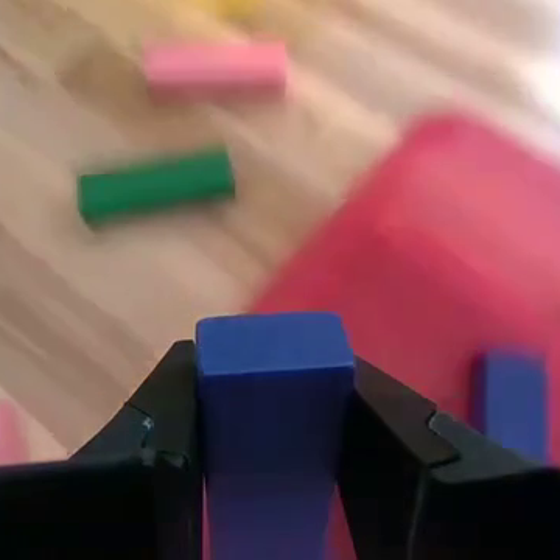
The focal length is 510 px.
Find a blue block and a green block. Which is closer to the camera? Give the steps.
Blue block: pixel (511, 372), depth ≈ 19.7 cm
Green block: pixel (151, 185), depth ≈ 23.9 cm
Compare the depths: 19.7 < 23.9
Answer: blue block
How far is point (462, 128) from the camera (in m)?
0.264
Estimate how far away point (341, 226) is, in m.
0.245
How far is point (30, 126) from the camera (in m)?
0.271
